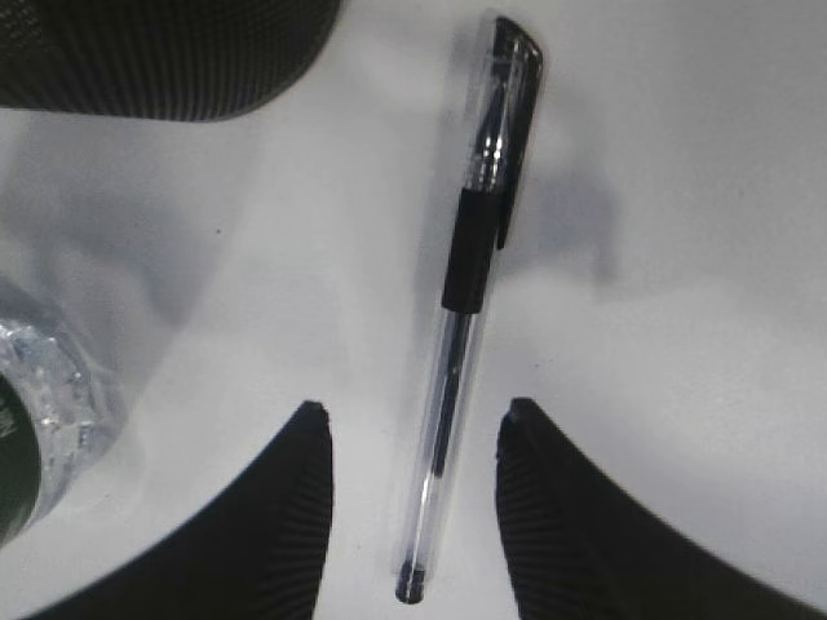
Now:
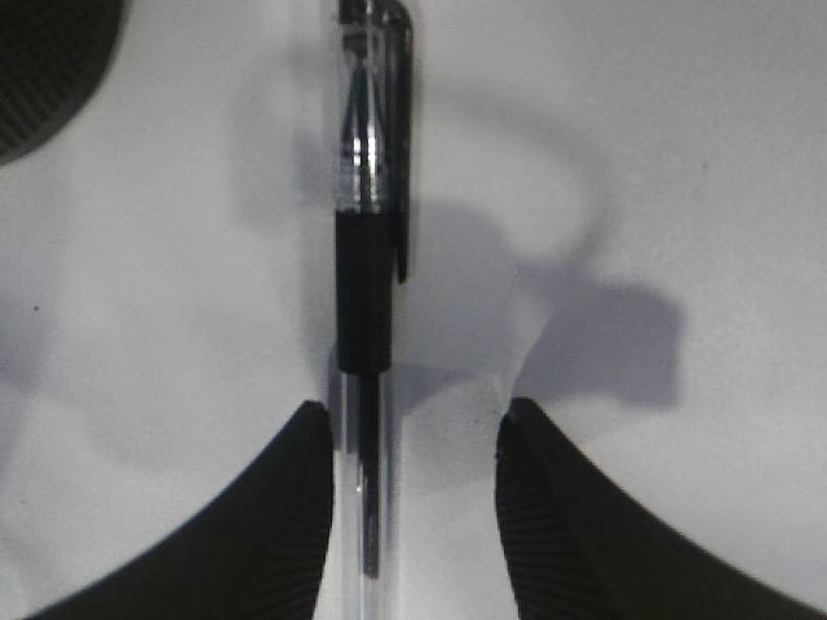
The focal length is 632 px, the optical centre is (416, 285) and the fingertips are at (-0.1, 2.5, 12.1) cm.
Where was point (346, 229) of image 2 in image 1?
[468, 203]
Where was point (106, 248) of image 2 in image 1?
[282, 192]
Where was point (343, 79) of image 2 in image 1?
[487, 93]
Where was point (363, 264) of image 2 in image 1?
[476, 230]
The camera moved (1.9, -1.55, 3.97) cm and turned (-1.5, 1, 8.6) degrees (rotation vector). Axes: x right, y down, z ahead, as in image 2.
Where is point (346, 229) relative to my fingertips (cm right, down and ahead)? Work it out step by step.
In image 1: (468, 203)
Lens distortion: small
Without the rotation = (468, 203) rotated by (1.5, -1, -8.6) degrees = (443, 180)
Disparity in x = 443 - 346 = 97 px
Pixels from centre = 443 - 416 = 27 px
Depth = (focal length * move right - pixels from centre * move ahead) / disparity = (632 * 1.9 - 27 * 3.97) / 97 = (1200.8 - 107.19) / 97 = 1093.61 / 97 = 11.3 cm
Right of the camera = (x - centre x) * depth / focal length = (346 - 416) * 11.3 / 632 = -1.3 cm
Down from the camera = (y - centre y) * depth / focal length = (229 - 285) * 11.3 / 632 = -1.0 cm
From the fingertips = (right, down, depth) - fingertips = (-1.3, -1.0, 11.3) - (-0.1, 2.5, 12.1) = (-1.2, -3.5, -0.8) cm
Between the fingers? no
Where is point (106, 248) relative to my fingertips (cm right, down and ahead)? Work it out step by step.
In image 1: (282, 192)
Lens distortion: small
Without the rotation = (282, 192) rotated by (1.5, -1, -8.6) degrees = (256, 197)
Disparity in x = 256 - 106 = 150 px
Pixels from centre = 256 - 416 = -160 px
Depth = (focal length * move right - pixels from centre * move ahead) / disparity = (632 * 1.9 - (-160) * 3.97) / 150 = (1200.8 - (-635.2)) / 150 = 1836 / 150 = 12.2 cm
Right of the camera = (x - centre x) * depth / focal length = (106 - 416) * 12.2 / 632 = -6.0 cm
Down from the camera = (y - centre y) * depth / focal length = (248 - 285) * 12.2 / 632 = -0.7 cm
From the fingertips = (right, down, depth) - fingertips = (-6.0, -0.7, 12.2) - (-0.1, 2.5, 12.1) = (-5.9, -3.2, 0.1) cm
Between the fingers? no
